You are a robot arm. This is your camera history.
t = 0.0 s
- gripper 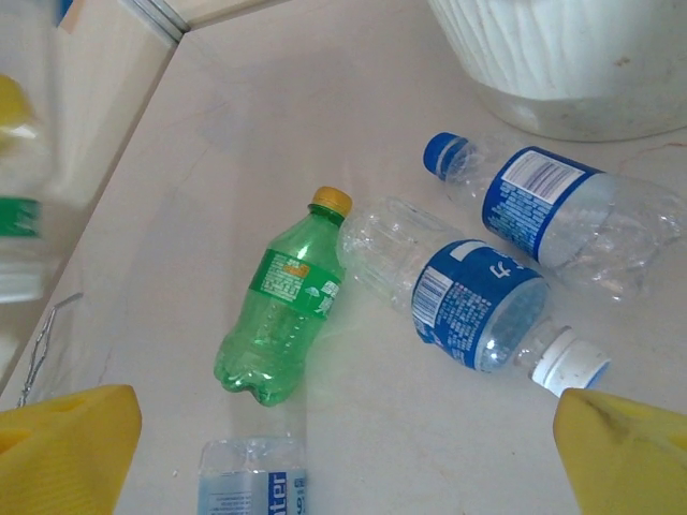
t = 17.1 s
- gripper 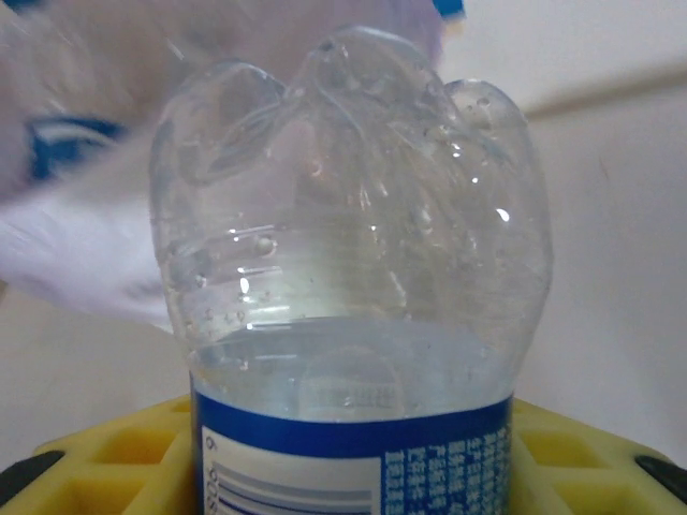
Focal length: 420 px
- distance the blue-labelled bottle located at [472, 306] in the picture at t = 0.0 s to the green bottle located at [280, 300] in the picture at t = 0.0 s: 13.0cm
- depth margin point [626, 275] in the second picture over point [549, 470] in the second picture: 28.3cm
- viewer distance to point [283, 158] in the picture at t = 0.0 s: 42.4cm
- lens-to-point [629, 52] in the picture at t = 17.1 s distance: 42.1cm
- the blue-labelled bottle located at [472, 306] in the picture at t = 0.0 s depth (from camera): 20.6cm
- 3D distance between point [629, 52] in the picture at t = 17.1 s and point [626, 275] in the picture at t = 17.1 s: 24.1cm
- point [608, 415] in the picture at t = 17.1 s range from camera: 29.8cm
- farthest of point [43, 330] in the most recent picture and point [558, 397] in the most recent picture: point [43, 330] in the most recent picture
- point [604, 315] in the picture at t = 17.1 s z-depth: 33.4cm
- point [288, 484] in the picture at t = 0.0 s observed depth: 25.7cm
